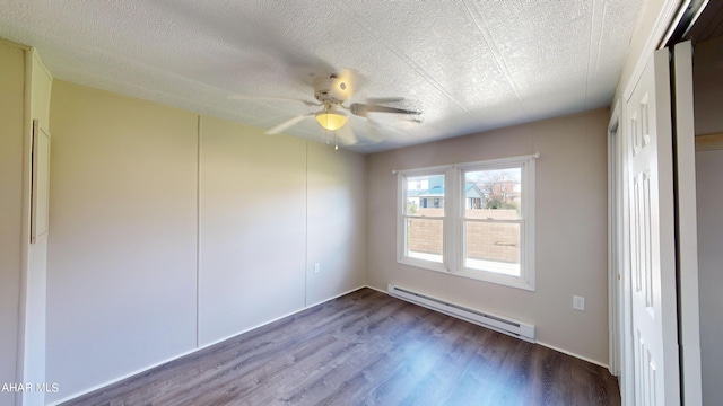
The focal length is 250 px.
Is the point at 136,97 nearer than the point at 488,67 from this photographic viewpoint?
No

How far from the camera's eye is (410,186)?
3781mm

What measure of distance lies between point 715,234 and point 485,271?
1811 millimetres

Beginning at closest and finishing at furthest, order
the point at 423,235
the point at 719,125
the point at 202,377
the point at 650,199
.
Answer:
the point at 650,199, the point at 719,125, the point at 202,377, the point at 423,235

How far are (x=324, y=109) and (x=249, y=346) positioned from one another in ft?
7.73

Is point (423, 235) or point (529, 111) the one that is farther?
point (423, 235)

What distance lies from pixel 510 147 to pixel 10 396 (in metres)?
4.11

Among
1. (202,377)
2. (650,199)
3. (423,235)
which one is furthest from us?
(423,235)

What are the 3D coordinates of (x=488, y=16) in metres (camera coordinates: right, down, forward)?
(0.60, -0.88, 1.17)

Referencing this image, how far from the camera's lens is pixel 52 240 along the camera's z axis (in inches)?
68.2

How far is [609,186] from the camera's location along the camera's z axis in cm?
211

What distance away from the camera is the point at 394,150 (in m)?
3.83

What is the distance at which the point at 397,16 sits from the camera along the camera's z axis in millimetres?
1170

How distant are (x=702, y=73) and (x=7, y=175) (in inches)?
148

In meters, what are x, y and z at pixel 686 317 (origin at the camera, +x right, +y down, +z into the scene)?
(1.14, 0.40, 0.87)

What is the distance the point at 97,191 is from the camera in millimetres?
1897

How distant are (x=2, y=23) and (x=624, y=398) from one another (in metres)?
4.12

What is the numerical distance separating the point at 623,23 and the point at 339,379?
284 cm

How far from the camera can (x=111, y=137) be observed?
1.96 m

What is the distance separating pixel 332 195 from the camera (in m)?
3.71

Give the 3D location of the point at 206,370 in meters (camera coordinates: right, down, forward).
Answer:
(-1.32, 1.43, 2.11)

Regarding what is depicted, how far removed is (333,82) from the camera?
1635 millimetres

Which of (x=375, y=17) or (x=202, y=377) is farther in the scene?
(x=202, y=377)
